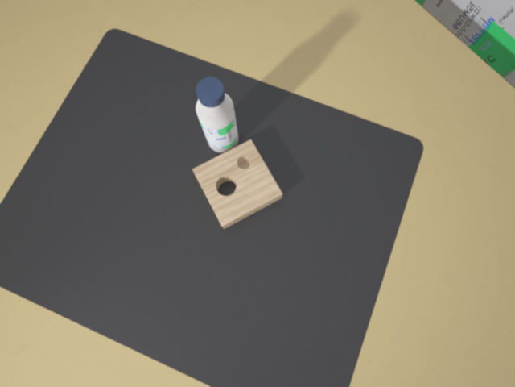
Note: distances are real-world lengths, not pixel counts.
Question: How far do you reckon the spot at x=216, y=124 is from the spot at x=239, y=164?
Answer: 8 cm

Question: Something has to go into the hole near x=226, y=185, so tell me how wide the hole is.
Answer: 3 cm

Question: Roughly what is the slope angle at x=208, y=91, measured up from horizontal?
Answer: 0°

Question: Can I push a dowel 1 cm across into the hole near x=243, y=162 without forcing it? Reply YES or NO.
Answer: YES

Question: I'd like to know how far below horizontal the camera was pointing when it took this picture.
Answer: 76°

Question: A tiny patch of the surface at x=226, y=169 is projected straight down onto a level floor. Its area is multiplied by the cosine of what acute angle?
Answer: 0°

